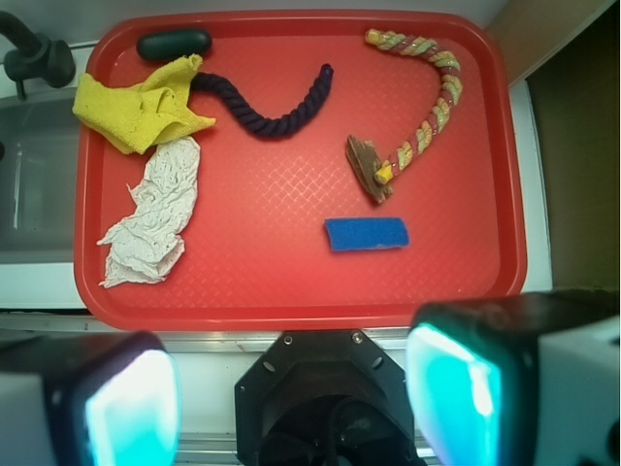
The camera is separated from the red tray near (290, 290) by 29.4 cm.
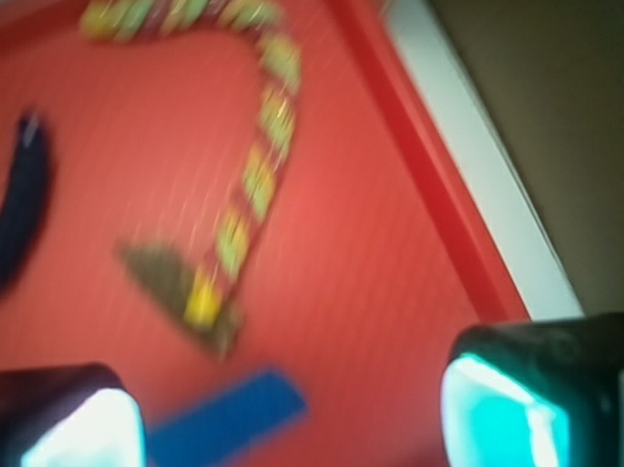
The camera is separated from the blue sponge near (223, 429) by 19.3 cm.
